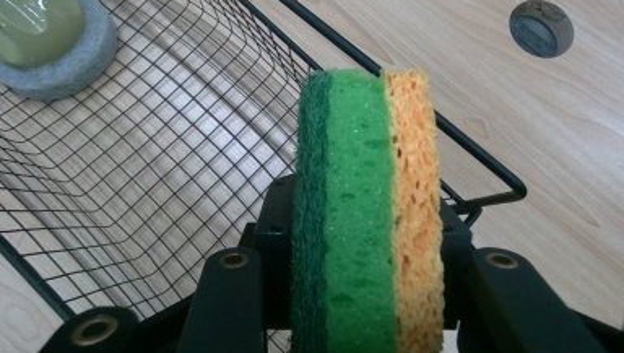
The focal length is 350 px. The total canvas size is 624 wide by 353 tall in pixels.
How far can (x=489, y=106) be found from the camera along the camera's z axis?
243 mm

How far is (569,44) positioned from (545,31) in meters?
0.020

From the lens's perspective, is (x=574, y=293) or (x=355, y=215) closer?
(x=355, y=215)

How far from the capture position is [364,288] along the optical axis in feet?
0.202

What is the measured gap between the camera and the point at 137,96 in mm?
235

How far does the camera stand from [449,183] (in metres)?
0.230

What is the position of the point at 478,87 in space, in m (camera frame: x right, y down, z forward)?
(0.117, -0.063, 0.246)

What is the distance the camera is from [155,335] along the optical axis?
0.065 m

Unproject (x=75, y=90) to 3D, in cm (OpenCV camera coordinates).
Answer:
(-15.2, -5.5, 22.9)

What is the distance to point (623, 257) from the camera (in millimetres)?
222

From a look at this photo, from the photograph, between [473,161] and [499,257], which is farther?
[473,161]

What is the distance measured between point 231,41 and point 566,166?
24.4cm

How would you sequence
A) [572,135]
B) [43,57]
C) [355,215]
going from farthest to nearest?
[572,135] → [43,57] → [355,215]

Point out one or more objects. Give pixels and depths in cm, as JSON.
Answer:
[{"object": "round grey cap", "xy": [541, 28], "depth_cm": 26.1}]

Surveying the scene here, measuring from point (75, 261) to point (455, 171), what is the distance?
243 mm

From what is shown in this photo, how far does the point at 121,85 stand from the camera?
237 millimetres

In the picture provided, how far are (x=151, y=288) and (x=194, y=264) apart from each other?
1.10 inches

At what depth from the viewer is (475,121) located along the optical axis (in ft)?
0.787
